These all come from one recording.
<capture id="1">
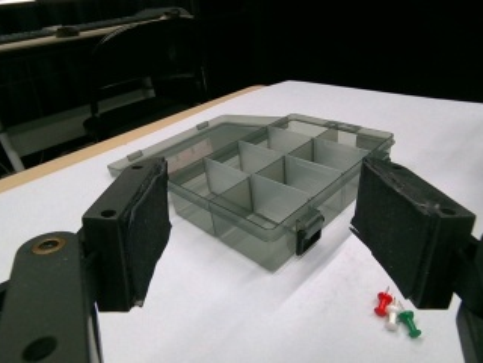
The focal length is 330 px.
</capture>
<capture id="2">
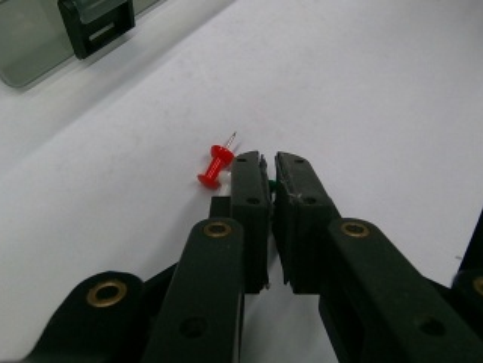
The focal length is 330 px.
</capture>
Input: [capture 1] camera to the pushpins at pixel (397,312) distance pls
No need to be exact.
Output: Roughly 20 centimeters from the viewpoint.
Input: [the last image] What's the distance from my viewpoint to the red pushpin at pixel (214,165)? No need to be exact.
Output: Depth: 11 centimeters.
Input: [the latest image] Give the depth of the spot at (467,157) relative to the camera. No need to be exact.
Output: I'd say 14 centimeters.
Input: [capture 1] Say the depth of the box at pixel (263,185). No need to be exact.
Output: About 28 centimeters from the camera.
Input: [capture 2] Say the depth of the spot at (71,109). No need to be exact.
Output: Its depth is about 12 centimeters.
